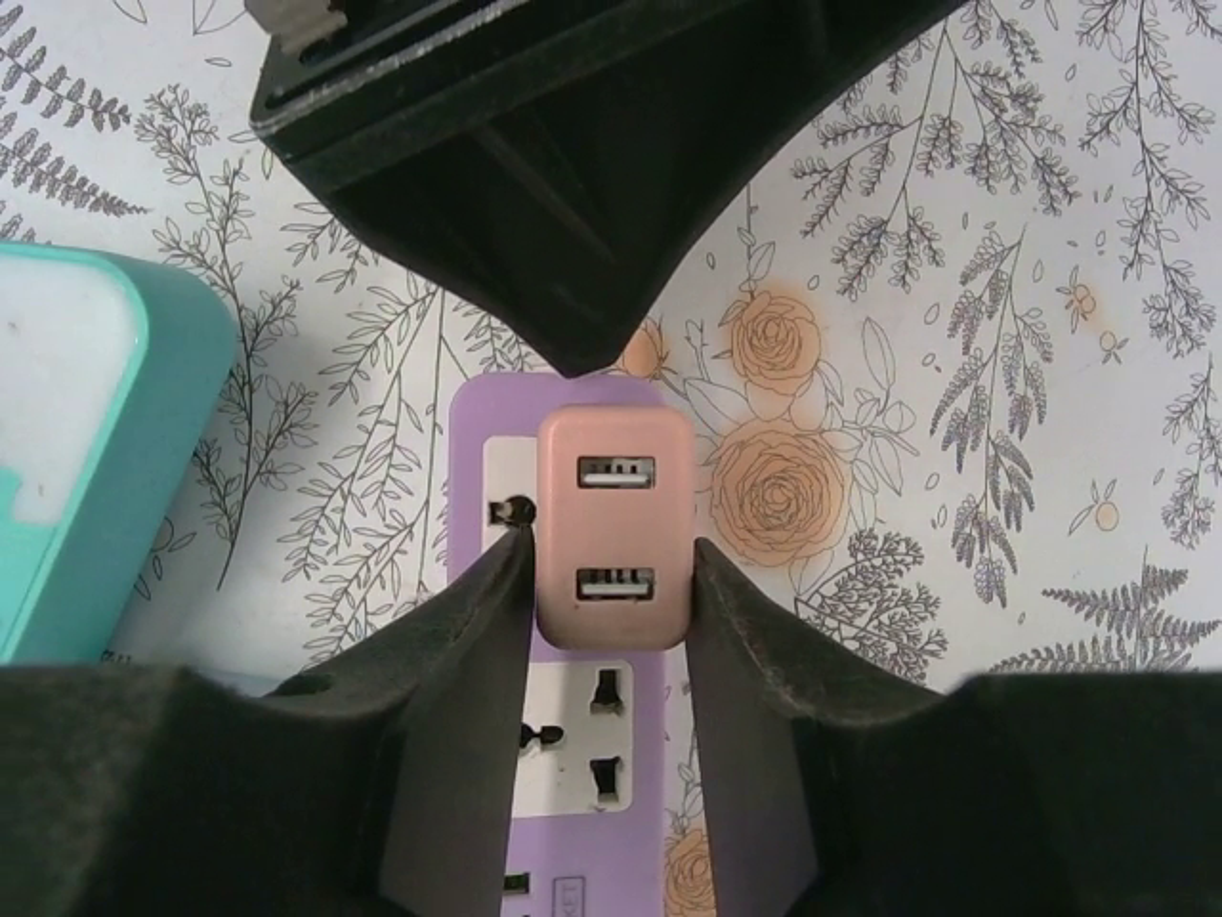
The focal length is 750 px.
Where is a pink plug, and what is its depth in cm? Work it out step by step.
Pixel: (617, 467)
Edges: (615, 405), (615, 648)
Apparent size = 648 - 405 = 243 px
Real size ≈ 4.0 cm
Depth = focal length * real size / apparent size = 750 * 4.0 / 243 = 12.3 cm
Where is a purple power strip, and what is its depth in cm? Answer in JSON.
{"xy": [592, 864], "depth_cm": 16.5}
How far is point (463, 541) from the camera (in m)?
0.165
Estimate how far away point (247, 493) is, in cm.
18.4
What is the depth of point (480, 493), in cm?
16.4
